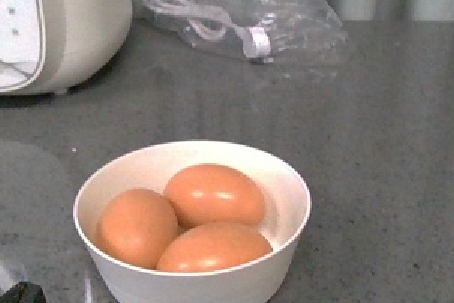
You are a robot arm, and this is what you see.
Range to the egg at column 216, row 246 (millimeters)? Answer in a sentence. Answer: The distance between the lens and the egg at column 216, row 246 is 278 mm.
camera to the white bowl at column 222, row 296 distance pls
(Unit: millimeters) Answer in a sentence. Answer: The estimated depth of the white bowl at column 222, row 296 from the camera is 271 mm.
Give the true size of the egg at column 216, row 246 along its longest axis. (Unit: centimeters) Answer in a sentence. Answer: Tip to tip, the egg at column 216, row 246 measures about 5.0 cm.
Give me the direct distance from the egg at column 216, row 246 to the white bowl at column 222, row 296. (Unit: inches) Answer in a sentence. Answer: Measured in 3D, the distance from the egg at column 216, row 246 to the white bowl at column 222, row 296 is 0.9 in.
